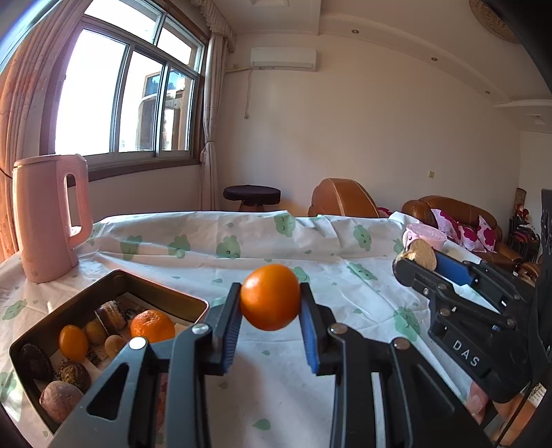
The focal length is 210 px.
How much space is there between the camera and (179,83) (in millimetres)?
1590

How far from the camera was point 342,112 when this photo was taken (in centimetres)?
208.0

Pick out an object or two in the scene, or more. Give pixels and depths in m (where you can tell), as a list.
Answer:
- smooth orange [270, 297]: 0.100 m
- small oval orange fruit [73, 342]
- tablecloth [262, 248]: 0.388 m
- mandarin [153, 326]: 0.162 m

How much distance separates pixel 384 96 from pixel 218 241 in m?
2.768

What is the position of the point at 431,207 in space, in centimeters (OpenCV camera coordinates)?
(197.6, -35.1, 201.3)

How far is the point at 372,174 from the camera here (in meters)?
2.264

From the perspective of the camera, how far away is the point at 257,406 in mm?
131

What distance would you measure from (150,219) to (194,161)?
1942 mm

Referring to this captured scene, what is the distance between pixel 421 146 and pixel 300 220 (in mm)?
2707

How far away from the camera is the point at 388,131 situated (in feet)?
6.744

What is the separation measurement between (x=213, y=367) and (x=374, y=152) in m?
2.680

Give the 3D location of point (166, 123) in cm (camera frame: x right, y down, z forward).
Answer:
(-95.9, -103.8, 157.6)

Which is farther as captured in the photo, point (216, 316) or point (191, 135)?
point (191, 135)

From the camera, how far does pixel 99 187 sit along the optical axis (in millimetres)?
935

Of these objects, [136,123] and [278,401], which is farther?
[136,123]

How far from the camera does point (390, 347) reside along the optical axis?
0.064m

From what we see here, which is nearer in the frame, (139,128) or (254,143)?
(139,128)

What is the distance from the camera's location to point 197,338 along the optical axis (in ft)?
0.231
